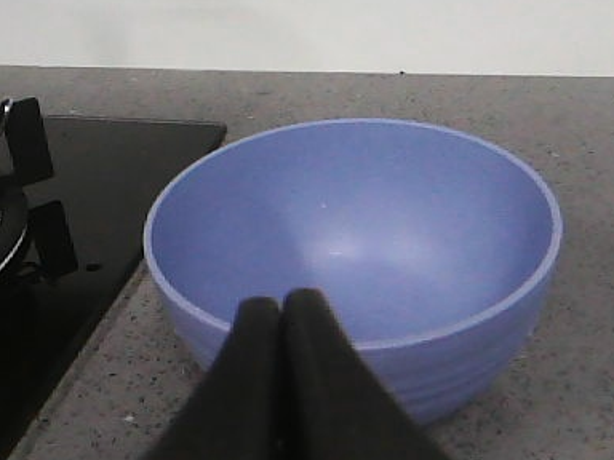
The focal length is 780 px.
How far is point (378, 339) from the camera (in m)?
0.32
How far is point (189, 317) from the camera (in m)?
0.24
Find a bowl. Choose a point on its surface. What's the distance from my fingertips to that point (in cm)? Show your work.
Where the fingertips would meet: at (289, 352), depth ≈ 11.7 cm
Bowl: at (426, 232), depth ≈ 34.2 cm
Ahead = object depth - fingertip depth = 34.2 - 11.7 = 22.5 cm
Right of the fingertips ≈ 6.1 cm
Down from the fingertips ≈ 0.9 cm
Distance = √(ahead² + right² + down²) = √(22.5² + 6.1² + 0.9²) = 23.3 cm
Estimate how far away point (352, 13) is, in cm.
57.1
